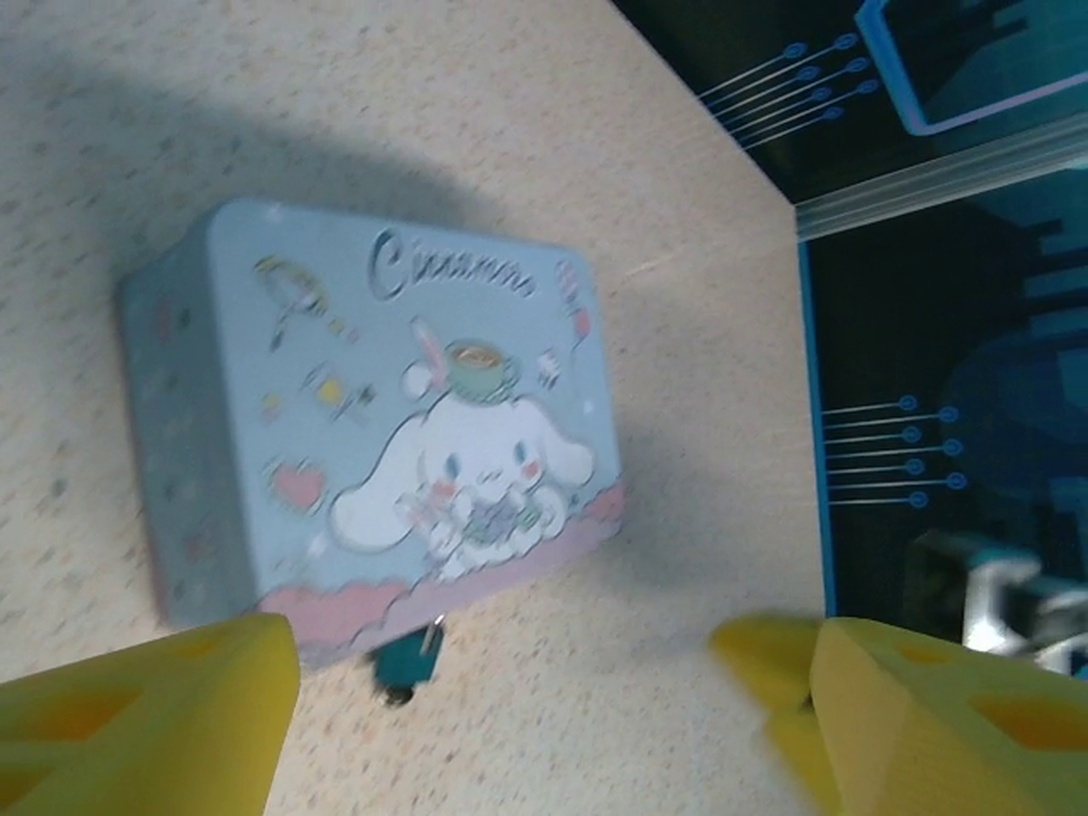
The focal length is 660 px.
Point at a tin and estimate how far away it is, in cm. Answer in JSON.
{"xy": [366, 408], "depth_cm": 19.7}
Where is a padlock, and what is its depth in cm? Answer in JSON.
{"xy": [408, 655], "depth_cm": 26.5}
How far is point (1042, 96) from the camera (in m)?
0.65
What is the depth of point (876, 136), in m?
0.71
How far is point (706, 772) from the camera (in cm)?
47.0
